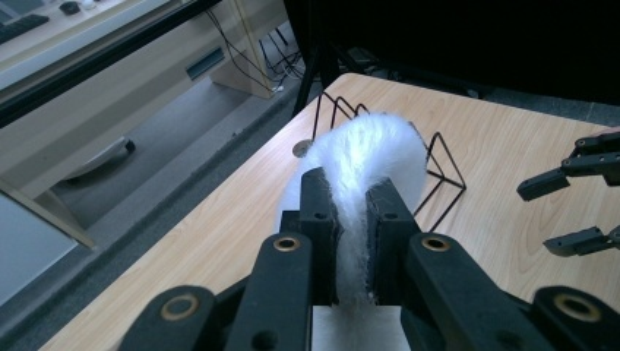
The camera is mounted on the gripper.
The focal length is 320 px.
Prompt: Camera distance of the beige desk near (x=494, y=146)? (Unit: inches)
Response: 19.6 in

